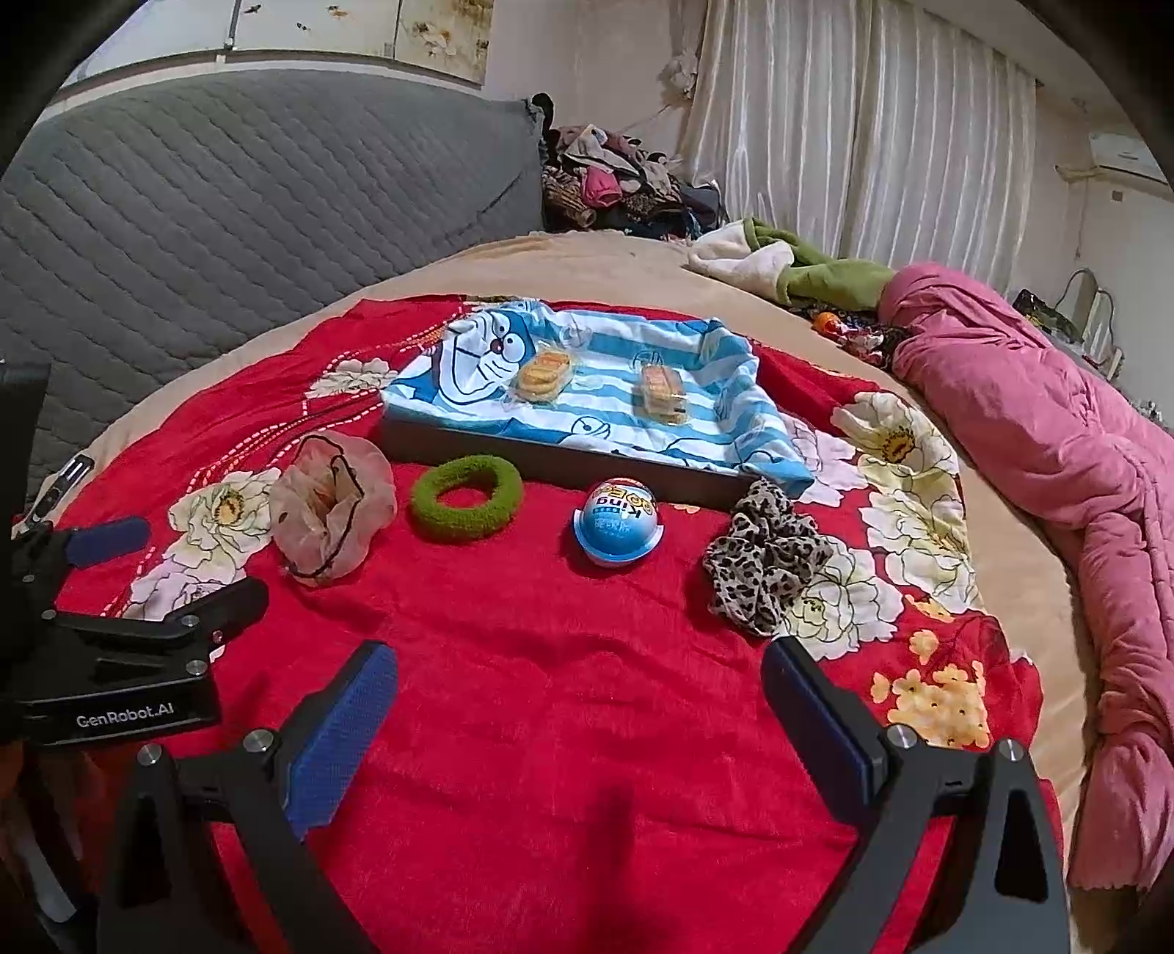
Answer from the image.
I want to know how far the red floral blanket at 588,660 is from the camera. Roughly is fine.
21 cm.
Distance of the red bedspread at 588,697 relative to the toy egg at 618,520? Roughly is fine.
Straight line: 10 cm.
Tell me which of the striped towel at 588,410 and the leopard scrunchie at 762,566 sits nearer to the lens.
The leopard scrunchie.
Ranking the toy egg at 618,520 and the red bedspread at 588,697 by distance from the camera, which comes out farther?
The toy egg is farther.
